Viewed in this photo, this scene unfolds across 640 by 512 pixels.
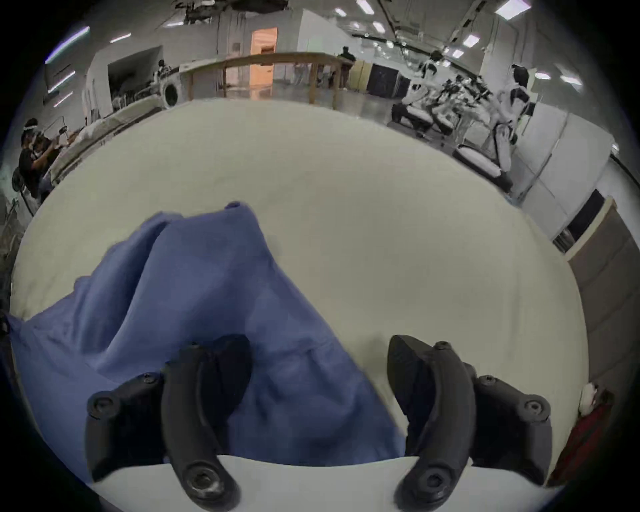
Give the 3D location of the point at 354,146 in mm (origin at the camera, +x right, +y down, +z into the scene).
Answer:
(60, -189, 287)

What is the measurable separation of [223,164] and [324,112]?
40.0 cm

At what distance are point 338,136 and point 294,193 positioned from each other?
8.18 inches

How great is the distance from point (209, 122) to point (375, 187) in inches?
16.84

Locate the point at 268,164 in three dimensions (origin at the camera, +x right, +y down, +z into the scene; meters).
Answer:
(-0.066, -0.117, 0.218)

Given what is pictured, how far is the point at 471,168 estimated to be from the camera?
1286 millimetres

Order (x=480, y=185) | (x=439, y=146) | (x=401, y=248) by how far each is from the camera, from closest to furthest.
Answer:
(x=401, y=248)
(x=480, y=185)
(x=439, y=146)

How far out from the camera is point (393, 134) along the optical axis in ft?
1.331

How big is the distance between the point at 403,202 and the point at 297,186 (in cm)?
12.3

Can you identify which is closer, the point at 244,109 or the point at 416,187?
the point at 416,187

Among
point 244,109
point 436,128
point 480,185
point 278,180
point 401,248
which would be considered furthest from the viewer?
point 436,128

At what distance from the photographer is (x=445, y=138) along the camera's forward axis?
8.552ft

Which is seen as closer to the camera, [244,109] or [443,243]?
[443,243]

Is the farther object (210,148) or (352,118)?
(352,118)

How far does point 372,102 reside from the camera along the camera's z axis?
364.5 cm

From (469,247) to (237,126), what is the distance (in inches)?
17.83

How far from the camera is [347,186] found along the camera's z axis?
8.08 inches

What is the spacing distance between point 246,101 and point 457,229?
2.510 feet

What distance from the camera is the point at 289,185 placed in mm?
195

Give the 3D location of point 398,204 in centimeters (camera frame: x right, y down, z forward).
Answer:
(8.9, -5.9, 20.0)

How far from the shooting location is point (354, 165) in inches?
9.38

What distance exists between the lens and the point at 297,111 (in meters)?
0.414

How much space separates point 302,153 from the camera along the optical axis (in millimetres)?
242
